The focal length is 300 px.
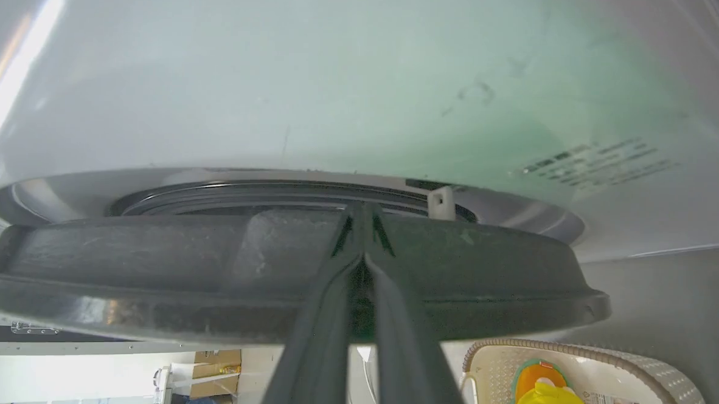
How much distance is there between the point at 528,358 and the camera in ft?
1.694

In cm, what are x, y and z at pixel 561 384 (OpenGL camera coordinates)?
(30.5, -27.8, -44.9)

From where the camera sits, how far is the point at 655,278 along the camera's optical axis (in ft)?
1.359

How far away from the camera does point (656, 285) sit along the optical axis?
41.2cm

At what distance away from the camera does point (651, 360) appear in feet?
1.153

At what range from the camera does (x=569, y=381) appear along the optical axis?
47.1cm

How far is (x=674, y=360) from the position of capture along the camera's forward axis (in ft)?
1.223

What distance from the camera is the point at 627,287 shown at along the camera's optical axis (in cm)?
44.0

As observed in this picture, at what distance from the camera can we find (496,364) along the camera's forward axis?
1.677 feet

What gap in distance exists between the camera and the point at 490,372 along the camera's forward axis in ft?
1.670
